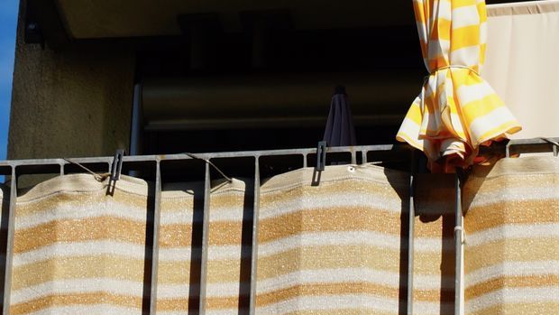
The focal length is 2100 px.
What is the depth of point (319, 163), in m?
10.930
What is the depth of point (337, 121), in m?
12.977
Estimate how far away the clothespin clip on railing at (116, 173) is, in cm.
1110.2
